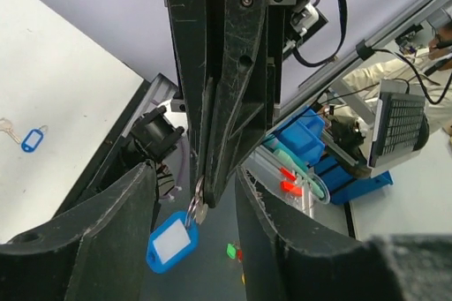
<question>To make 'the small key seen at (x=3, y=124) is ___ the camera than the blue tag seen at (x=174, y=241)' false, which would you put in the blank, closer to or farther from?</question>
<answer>Closer to</answer>
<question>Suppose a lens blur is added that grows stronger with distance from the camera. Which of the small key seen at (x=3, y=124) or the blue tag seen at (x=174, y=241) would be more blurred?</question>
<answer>The small key</answer>
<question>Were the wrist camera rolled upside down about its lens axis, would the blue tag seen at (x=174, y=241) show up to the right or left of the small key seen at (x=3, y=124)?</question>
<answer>Left</answer>
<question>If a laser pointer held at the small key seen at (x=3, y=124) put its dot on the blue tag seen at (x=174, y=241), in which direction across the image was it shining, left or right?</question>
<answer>Right</answer>
